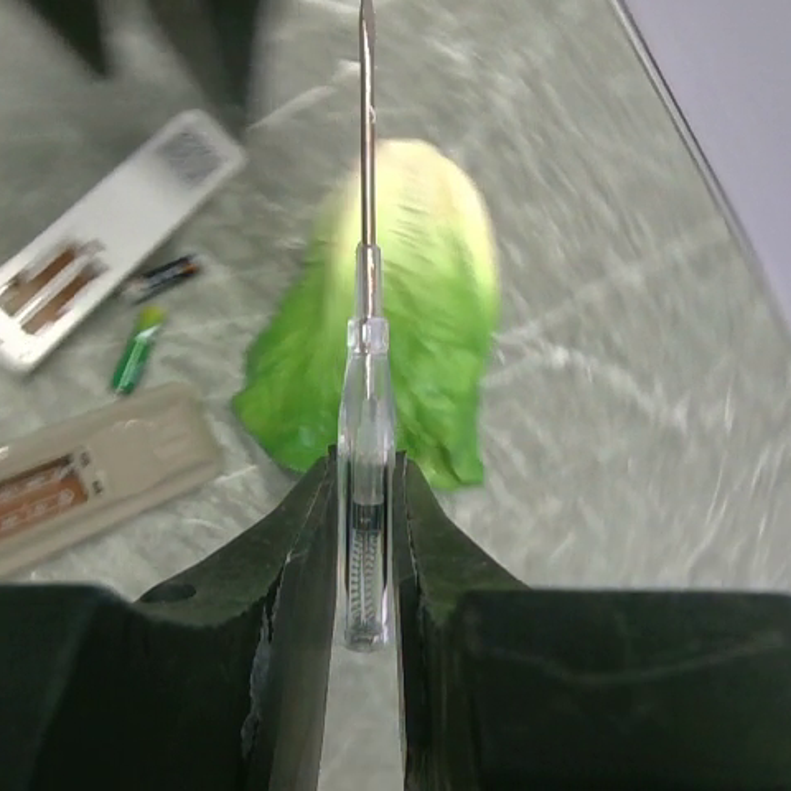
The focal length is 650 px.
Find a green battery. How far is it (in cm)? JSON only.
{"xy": [152, 317], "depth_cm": 30.7}
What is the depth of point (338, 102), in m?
0.388
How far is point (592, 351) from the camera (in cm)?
47.8
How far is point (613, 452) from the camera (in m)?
0.476
